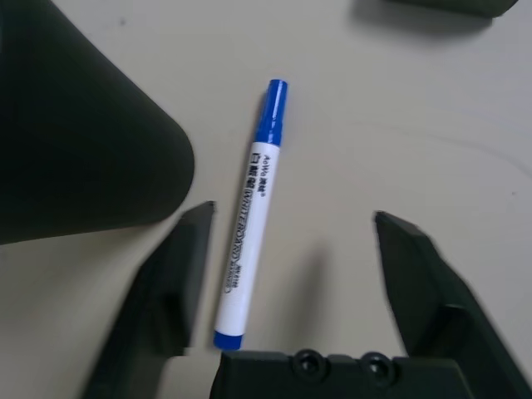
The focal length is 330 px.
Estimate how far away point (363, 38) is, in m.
0.165
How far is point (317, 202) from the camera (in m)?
0.161
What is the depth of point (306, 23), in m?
0.172
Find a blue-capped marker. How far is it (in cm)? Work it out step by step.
Position in the image: (253, 209)
Edge pixels: (237, 212), (266, 217)
Size in pixels = √((266 - 237)² + (217 - 212)²) = 29 px
Actual size ≈ 1.4 cm
Depth = focal length × actual size / size in pixels = 330 × 1.4 / 29 = 15.9 cm
